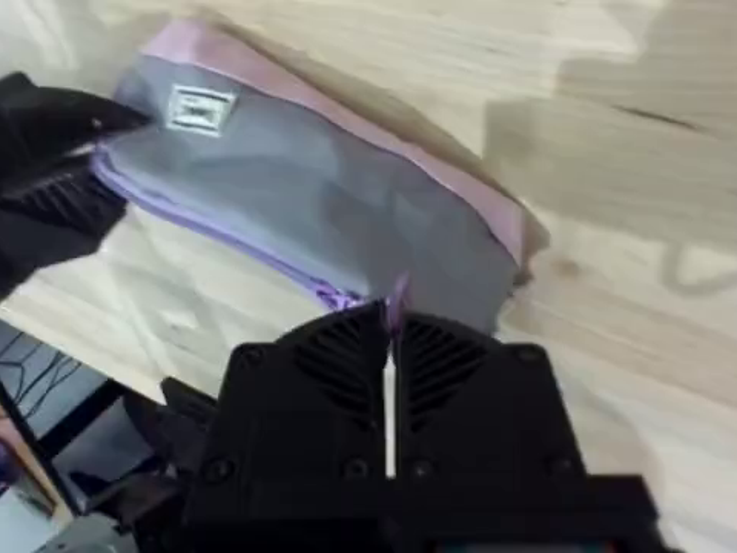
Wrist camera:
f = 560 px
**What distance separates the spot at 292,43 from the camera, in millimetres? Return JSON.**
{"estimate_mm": 278}

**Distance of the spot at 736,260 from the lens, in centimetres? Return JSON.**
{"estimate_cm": 23.3}

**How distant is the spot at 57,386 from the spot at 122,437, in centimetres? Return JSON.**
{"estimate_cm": 52.0}

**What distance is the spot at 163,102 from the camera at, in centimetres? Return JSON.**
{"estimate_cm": 27.3}

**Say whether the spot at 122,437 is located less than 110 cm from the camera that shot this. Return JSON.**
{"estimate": false}

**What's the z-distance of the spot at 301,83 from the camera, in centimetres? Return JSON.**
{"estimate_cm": 28.2}

